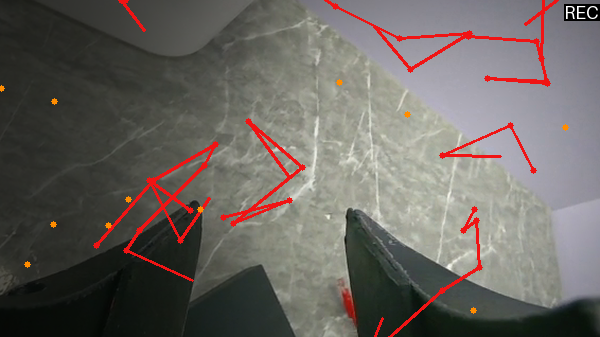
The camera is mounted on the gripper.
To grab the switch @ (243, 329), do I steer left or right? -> Left
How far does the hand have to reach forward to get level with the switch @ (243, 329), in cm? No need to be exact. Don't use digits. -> Three centimetres
